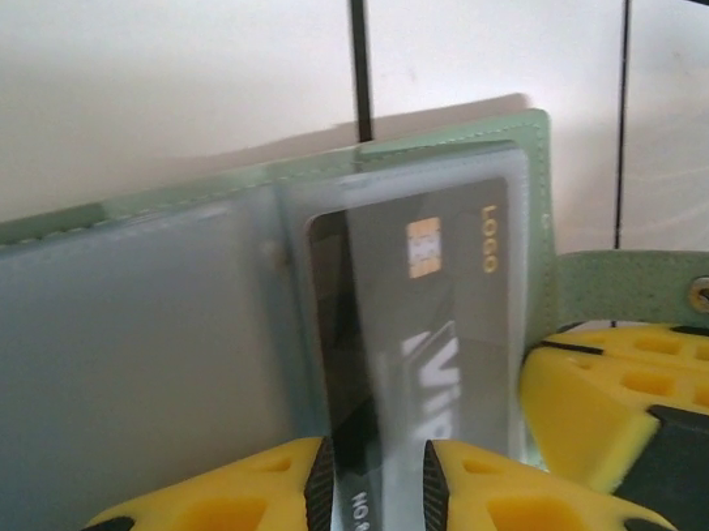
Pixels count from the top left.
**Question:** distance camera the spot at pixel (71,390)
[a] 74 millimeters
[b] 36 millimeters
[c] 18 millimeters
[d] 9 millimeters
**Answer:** a

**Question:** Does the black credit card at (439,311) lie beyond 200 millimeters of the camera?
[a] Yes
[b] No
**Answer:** b

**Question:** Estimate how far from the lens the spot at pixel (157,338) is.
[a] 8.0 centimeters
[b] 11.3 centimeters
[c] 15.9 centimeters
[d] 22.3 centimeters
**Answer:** a

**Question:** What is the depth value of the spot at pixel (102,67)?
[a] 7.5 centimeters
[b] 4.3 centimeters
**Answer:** a

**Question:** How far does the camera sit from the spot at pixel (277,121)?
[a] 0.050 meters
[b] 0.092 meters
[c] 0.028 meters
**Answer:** b

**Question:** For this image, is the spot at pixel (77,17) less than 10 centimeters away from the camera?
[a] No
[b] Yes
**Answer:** b

